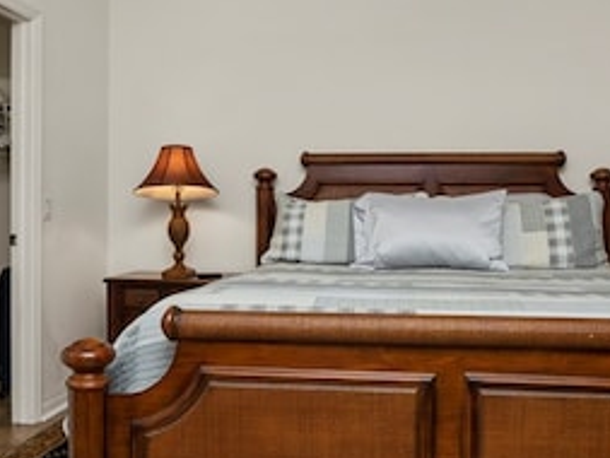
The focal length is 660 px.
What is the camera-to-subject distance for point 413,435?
1522 mm

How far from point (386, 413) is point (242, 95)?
2.48 meters

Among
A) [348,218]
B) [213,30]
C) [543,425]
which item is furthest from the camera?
[213,30]

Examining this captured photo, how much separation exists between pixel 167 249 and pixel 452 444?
2516 mm

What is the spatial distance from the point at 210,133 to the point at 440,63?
1299 mm

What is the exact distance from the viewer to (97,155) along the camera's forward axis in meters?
3.67

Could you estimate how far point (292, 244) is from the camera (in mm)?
3123

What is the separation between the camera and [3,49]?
397 centimetres

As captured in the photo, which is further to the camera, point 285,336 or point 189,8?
point 189,8

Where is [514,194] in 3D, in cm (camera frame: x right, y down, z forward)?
(105, -17, 325)

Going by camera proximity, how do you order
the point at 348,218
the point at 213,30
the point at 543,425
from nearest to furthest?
the point at 543,425
the point at 348,218
the point at 213,30

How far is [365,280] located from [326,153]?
1.46 meters

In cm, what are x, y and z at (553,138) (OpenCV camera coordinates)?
(130, -47, 339)

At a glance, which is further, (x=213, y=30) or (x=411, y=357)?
(x=213, y=30)

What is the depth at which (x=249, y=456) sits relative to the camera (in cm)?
158

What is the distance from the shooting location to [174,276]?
330cm

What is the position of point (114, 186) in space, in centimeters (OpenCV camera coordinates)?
(-106, -24, 379)

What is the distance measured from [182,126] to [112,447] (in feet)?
7.81

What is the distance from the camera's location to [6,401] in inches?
138

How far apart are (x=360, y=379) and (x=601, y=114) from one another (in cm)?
249

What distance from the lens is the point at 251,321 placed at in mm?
1563

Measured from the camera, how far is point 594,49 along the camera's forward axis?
3.37 metres

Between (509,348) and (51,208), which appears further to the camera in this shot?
(51,208)
